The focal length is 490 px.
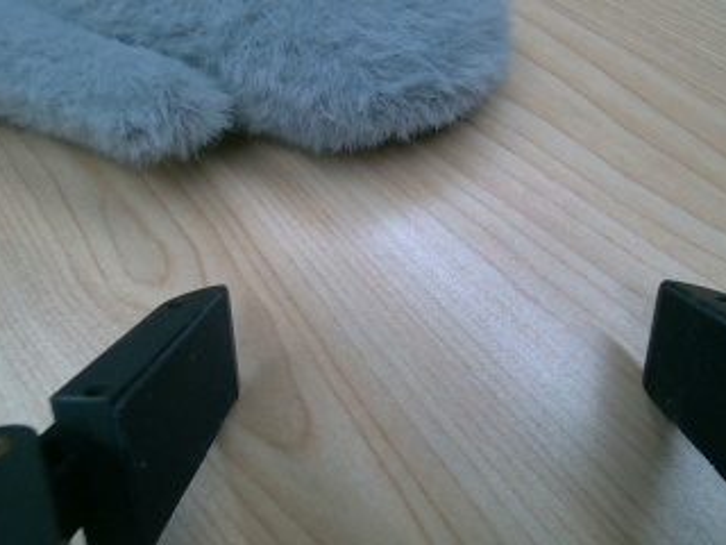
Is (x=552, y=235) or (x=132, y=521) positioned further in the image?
(x=552, y=235)

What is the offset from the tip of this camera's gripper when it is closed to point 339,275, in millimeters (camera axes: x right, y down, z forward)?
(-22, -6, 2)

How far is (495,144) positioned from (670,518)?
0.305 ft

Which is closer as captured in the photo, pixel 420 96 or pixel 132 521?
pixel 132 521

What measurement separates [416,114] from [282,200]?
0.131 feet

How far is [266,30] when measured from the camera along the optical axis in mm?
126

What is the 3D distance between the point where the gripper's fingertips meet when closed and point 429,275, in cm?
0.6

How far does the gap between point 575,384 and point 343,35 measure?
0.099 meters

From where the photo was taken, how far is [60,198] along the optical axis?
0.129 metres

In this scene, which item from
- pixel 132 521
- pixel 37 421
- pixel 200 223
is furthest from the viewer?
pixel 200 223

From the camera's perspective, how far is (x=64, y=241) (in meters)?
0.122

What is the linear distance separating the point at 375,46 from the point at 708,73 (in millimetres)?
100

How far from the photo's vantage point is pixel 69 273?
0.118m

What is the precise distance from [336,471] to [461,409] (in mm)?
27

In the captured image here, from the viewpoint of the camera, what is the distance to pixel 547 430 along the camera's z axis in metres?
0.095

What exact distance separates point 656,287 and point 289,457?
0.088 meters

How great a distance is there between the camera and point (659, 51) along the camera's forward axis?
143mm

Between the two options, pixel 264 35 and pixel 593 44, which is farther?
pixel 593 44

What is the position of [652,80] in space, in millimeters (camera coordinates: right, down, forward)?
(84, -56, 137)

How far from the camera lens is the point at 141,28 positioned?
13.0 cm

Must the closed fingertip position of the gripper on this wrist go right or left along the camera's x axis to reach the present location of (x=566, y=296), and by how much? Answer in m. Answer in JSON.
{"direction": "right", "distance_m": 0.029}

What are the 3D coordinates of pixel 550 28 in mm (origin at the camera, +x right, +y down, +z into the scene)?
(59, -77, 150)

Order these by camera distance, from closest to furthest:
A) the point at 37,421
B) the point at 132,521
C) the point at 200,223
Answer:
the point at 132,521
the point at 37,421
the point at 200,223

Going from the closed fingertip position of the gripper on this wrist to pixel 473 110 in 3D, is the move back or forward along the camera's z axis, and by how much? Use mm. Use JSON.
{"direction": "forward", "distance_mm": 24}

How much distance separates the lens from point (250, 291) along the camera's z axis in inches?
4.46

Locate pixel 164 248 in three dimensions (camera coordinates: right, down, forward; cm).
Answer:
(-4.7, -0.6, 12.0)

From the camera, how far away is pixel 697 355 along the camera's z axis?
7.1 centimetres
